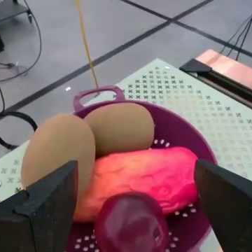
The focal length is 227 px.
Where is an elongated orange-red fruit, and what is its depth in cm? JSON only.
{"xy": [151, 174], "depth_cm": 17.2}
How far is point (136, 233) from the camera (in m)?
0.127
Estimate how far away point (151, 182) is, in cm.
17.0
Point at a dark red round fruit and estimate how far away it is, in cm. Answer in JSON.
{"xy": [129, 221], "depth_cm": 13.0}
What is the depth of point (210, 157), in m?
0.187
